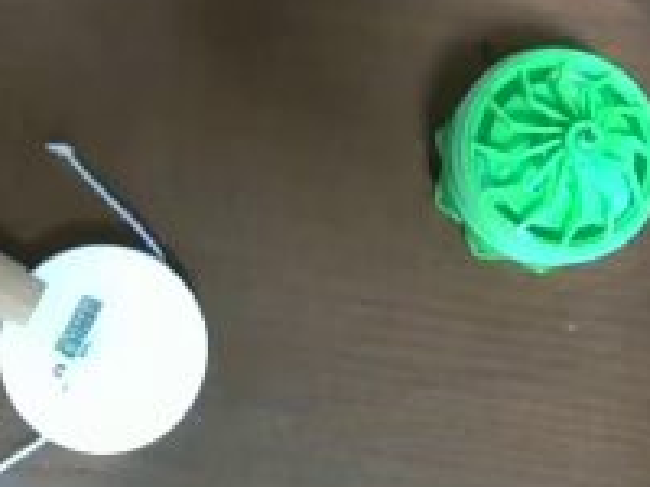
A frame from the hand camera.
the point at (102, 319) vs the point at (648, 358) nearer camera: The point at (102, 319)
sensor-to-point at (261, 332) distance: 27 centimetres
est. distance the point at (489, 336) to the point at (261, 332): 6 centimetres
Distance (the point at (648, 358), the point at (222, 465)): 11 centimetres
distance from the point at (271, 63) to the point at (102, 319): 8 centimetres
